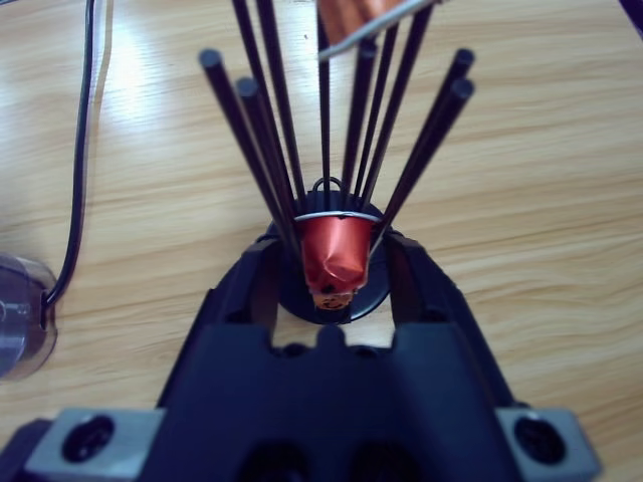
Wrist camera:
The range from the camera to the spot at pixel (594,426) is 219mm.
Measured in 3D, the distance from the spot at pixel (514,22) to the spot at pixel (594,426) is 391mm.
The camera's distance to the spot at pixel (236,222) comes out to 249mm.
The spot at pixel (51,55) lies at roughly 287mm from the camera.
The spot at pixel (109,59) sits 286mm from the camera.
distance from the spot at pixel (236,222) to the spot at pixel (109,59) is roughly 219mm
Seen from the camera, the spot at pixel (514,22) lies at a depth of 312mm.
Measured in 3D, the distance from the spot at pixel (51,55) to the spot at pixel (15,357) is 295mm.
